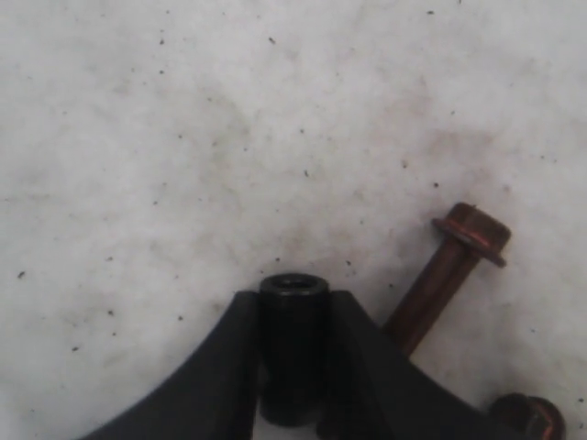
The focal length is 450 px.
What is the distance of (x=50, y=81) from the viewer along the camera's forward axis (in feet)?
0.381

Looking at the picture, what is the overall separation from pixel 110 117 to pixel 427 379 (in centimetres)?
9.7

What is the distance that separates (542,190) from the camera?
0.127 metres

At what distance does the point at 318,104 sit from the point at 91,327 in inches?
3.38

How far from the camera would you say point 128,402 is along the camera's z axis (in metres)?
0.124

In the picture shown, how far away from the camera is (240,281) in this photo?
0.123 m

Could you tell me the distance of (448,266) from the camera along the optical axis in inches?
4.55

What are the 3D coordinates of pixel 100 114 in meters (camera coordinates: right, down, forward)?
(-0.050, -0.022, 0.118)

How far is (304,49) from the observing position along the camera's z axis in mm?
119

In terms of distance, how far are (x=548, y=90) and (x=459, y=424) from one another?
9.9 cm

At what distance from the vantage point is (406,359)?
8.4 centimetres

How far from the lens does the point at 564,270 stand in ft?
0.424

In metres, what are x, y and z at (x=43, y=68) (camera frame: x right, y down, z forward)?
(-0.064, -0.033, 0.116)

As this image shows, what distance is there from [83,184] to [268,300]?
0.058 m

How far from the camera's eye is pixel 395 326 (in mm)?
118

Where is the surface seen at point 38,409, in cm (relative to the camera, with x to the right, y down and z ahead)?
(-7.0, 5.7, 12.3)

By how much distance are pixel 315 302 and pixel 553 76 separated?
0.295ft
